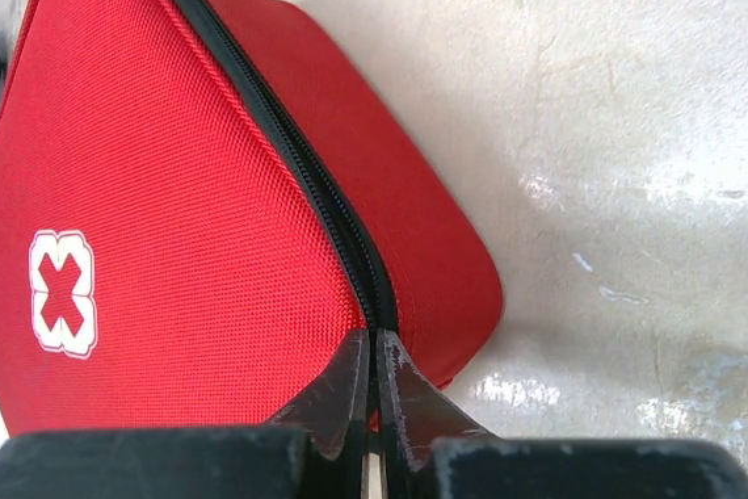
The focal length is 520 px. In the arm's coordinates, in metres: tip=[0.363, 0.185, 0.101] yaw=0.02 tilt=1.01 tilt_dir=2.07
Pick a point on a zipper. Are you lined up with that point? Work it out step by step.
Zipper: at (357, 251)
Spot straight below the gripper: (464, 323)
Error right in the picture ≈ 0.001 m
Error up in the picture ≈ 0.026 m
Picture right, in the arm's axes = (cos(yaw), sin(yaw)) = (cos(0.02), sin(0.02)) = (1.000, 0.020)
Picture up, in the arm's axes = (-sin(yaw), cos(yaw)) = (-0.020, 1.000)
Move = error right * picture right + error up * picture up = 0.001 * (1.000, 0.020) + 0.026 * (-0.020, 1.000) = (0.000, 0.026) m
New position = tip + move = (0.363, 0.185) + (0.000, 0.026) = (0.363, 0.211) m
Length of the move = sqrt(0.000^2 + 0.026^2) = 0.026 m
Lined up (within 0.02 m)? 0.026 >= 0.02, so no
